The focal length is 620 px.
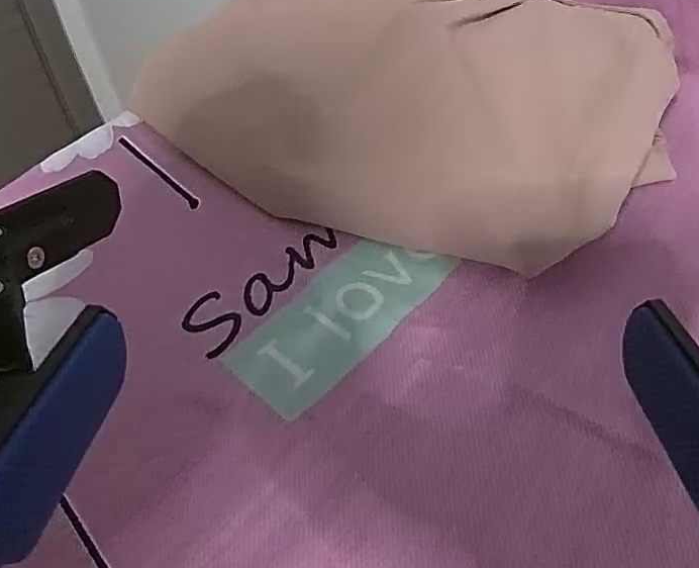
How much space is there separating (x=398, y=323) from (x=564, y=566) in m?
0.121

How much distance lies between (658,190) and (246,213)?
0.208m

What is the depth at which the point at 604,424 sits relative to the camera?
0.199 m

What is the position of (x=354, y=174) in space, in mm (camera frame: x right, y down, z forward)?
(2, -50, 282)

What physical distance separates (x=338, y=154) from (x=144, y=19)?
2.977 feet

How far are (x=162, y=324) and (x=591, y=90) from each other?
0.230 meters

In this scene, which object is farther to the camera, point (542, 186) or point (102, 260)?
point (102, 260)

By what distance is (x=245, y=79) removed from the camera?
35.3 cm

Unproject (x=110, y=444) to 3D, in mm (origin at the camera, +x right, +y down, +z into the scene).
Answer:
(-98, 71, 242)

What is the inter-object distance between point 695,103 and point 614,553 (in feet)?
0.832

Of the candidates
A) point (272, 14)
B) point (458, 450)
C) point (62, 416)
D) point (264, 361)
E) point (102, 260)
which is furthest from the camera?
point (272, 14)

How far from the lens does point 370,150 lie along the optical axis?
0.279m

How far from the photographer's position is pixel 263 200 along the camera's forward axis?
0.322 metres

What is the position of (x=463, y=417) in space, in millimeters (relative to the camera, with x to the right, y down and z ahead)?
(40, 49, 218)

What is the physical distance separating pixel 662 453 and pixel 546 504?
1.63 inches

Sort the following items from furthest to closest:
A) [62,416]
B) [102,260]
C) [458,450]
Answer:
[102,260] > [458,450] > [62,416]

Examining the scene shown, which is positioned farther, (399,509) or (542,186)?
(542,186)

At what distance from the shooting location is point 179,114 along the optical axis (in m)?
0.384

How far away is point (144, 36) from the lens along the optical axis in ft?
3.477

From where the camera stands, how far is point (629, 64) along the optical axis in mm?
274

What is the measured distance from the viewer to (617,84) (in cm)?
26.5

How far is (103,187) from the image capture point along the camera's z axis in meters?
0.160

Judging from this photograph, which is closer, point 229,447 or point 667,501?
point 667,501
